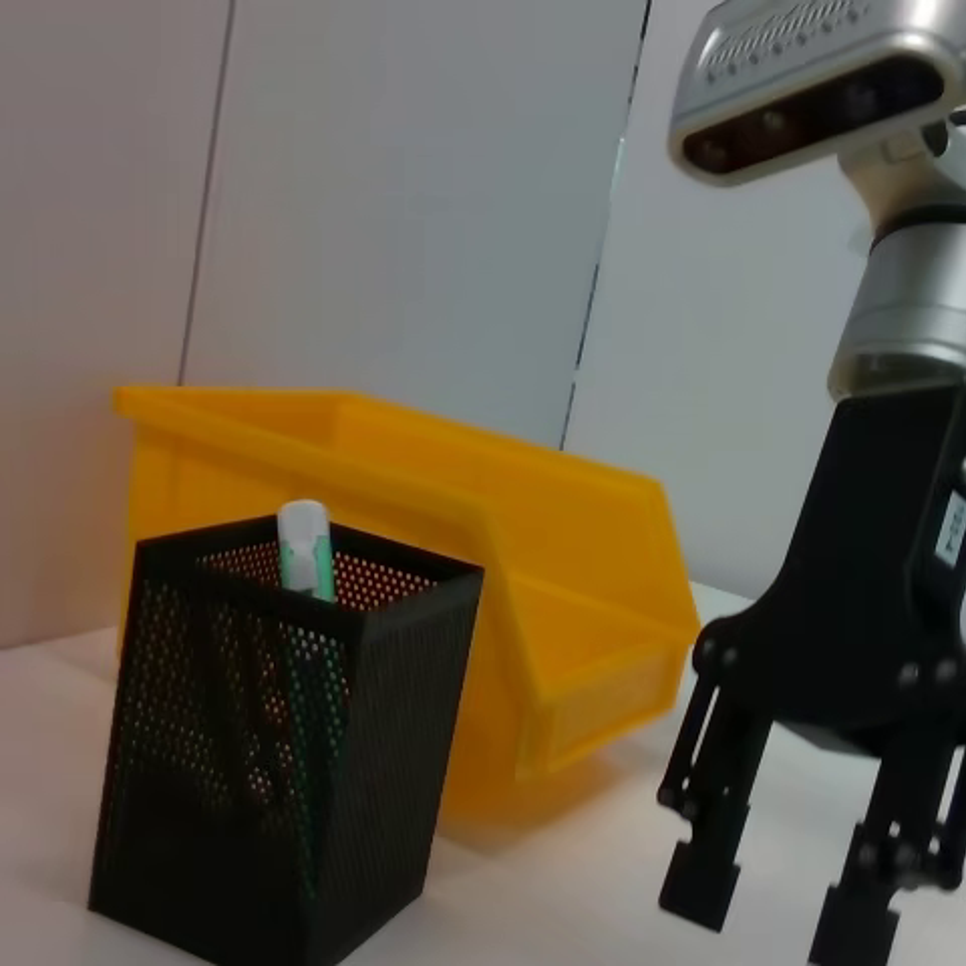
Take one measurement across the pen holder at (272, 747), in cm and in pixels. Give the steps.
Actual span ≈ 9.5 cm
Edge pixels: (113, 716), (447, 764)
Span in pixels = √((447 − 113)² + (764 − 716)²) = 337 px
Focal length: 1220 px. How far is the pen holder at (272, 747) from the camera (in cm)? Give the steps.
Distance = focal length × actual span ÷ span in pixels = 1220 × 9.5 ÷ 337 = 34.4 cm
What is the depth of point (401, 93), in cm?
65.7
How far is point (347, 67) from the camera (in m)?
0.613
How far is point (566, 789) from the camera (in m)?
0.493
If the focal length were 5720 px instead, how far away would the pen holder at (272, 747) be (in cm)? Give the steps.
Distance = focal length × actual span ÷ span in pixels = 5720 × 9.5 ÷ 337 = 161.2 cm
